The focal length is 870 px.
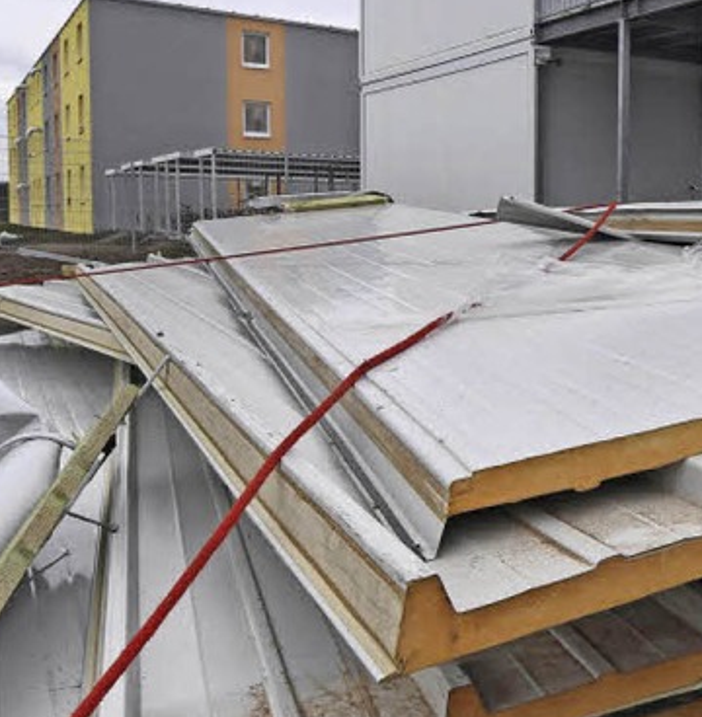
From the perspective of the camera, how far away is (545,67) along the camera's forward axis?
919cm

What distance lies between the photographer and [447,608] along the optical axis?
128 centimetres

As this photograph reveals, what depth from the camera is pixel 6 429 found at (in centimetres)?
281

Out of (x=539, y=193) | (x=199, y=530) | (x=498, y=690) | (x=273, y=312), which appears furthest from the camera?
(x=539, y=193)

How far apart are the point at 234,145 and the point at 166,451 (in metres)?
20.4

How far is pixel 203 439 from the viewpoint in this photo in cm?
231

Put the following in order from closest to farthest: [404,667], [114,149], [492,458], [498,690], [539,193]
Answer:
[404,667] → [492,458] → [498,690] → [539,193] → [114,149]

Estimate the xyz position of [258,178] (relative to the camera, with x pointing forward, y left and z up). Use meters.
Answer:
(18.27, 1.97, 3.82)

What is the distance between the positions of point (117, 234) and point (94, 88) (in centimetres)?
410

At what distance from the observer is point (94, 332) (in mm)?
4049

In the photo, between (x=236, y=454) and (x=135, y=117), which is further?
(x=135, y=117)

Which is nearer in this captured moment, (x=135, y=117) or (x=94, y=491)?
(x=94, y=491)

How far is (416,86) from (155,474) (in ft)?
29.1

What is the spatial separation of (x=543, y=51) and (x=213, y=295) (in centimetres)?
608

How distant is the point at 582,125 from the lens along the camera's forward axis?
9472 mm

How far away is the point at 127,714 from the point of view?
1.71 m

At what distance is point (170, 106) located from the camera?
21.6 meters

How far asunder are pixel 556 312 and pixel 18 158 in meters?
31.6

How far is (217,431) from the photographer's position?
2.21 m

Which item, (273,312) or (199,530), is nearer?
(199,530)

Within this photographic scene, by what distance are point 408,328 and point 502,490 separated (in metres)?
1.08

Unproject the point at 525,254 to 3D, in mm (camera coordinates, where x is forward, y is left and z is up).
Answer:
(4106, -811, 490)

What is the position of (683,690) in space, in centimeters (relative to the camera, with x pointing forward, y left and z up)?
(197, -72, -73)
